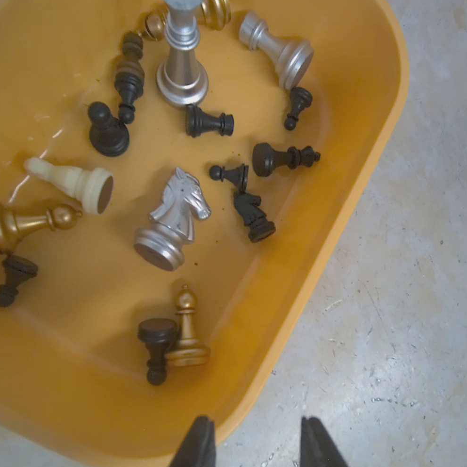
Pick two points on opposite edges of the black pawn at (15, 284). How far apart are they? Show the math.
True span ~ 2.3 cm
Opposite edges: (10, 305), (22, 258)
Span in the image = sqrt((22 - 10)**2 + (305 - 258)**2) = 49 px
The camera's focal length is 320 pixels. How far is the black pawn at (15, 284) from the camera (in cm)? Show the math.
Depth = focal length * true span / span in the image = 320 * 2.3 / 49 = 15.0 cm
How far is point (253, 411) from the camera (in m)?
0.19
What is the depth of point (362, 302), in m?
0.22
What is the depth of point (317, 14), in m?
0.18
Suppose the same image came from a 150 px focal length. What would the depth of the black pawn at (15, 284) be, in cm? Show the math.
Depth = focal length * true span / span in the image = 150 * 2.3 / 49 = 7.0 cm
